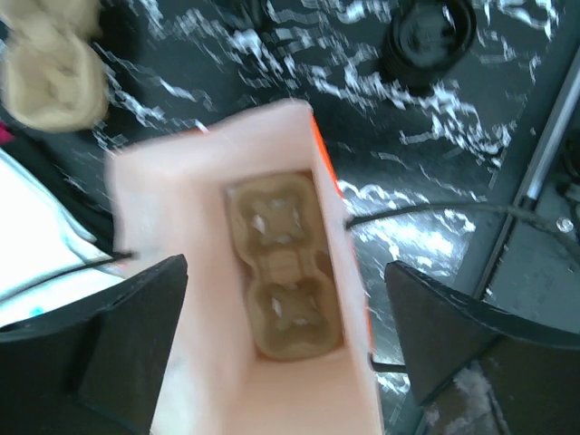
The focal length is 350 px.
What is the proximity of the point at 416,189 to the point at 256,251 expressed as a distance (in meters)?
0.211

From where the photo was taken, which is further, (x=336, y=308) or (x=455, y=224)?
(x=455, y=224)

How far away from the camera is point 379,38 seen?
0.437 m

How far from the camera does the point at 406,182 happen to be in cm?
43.7

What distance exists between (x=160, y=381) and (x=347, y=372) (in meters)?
0.272

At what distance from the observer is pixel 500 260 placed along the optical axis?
1.402 feet

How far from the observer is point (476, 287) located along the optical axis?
17.04 inches

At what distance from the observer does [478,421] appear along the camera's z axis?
7.8cm

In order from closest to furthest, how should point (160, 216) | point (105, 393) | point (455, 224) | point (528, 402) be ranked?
point (528, 402)
point (105, 393)
point (160, 216)
point (455, 224)

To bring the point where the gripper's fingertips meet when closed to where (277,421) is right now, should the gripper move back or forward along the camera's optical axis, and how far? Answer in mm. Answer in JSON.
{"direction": "forward", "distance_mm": 138}

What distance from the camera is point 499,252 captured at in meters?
0.428

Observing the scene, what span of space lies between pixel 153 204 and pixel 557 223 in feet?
1.471

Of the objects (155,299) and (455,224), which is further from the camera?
(455,224)

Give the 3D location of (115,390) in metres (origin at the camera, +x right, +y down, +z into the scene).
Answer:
(-0.045, 0.043, 0.090)

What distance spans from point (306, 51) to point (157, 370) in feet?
1.396

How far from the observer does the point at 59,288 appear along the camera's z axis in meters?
0.438

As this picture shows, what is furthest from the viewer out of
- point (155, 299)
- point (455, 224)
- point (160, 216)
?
point (455, 224)

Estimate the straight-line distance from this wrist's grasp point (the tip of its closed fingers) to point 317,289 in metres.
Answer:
0.277

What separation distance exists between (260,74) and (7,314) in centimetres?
44.2

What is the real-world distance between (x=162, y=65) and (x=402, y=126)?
0.319m

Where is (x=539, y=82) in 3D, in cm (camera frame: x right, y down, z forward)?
(30.1, -16.7, 42.3)

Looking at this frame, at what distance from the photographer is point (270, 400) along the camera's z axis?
32.4 centimetres

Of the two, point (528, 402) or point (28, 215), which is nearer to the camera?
point (528, 402)

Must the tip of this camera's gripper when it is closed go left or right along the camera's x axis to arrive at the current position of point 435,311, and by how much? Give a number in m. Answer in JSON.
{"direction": "right", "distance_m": 0.043}

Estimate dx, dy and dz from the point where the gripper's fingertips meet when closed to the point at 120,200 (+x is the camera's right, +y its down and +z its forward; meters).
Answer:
(-0.090, -0.030, 0.040)

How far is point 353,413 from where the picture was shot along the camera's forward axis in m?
0.278

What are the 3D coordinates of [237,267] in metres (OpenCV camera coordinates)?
(-0.063, 0.055, 0.417)
